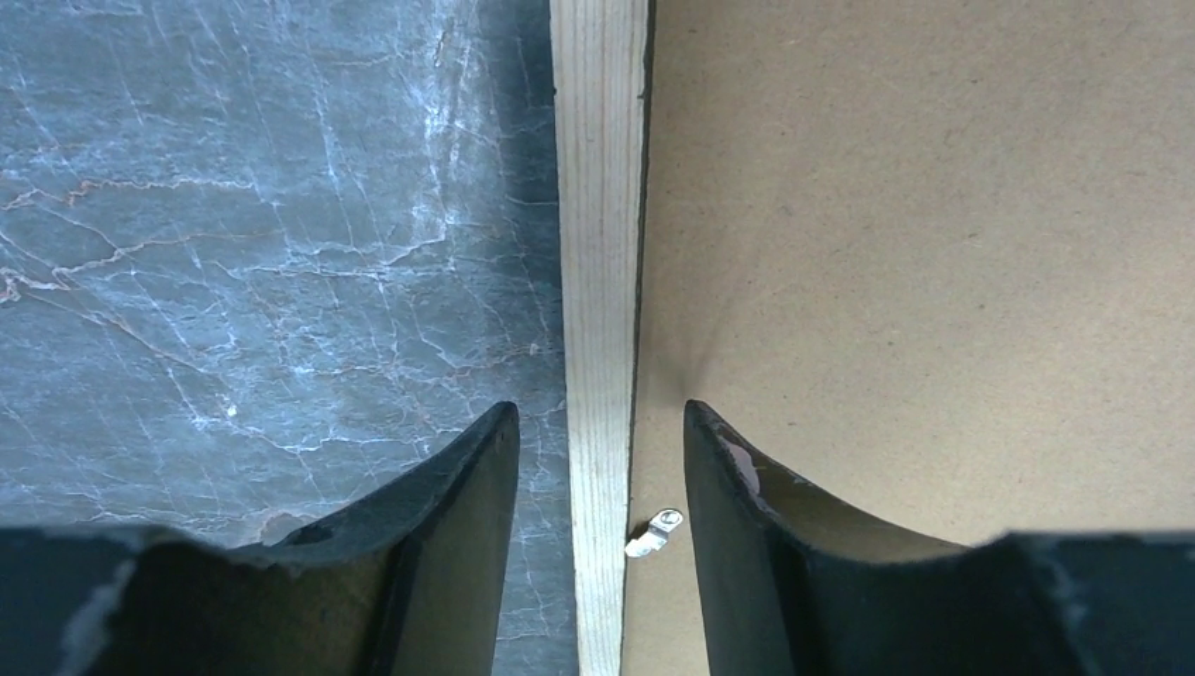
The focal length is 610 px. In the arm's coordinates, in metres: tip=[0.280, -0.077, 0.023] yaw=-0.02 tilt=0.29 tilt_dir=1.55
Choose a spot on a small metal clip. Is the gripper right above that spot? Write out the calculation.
Small metal clip: pixel (653, 538)
Going straight down, the gripper lands at: (599, 396)
Error right in the image: about 0.017 m
Error up in the image: about -0.068 m
Image right, in the arm's axes = (cos(yaw), sin(yaw)) = (cos(-0.02), sin(-0.02)) = (1.000, -0.020)
Image up, in the arm's axes = (-sin(yaw), cos(yaw)) = (0.020, 1.000)
Move = error right * image right + error up * image up = 0.017 * (1.000, -0.020) + (-0.068) * (0.020, 1.000) = (0.016, -0.068) m
Goal = tip + move = (0.280, -0.077) + (0.016, -0.068) = (0.296, -0.145) m
Length of the move = sqrt(0.016^2 + (-0.068)^2) = 0.070 m
Lined up (within 0.02 m)? 0.070 >= 0.02, so no
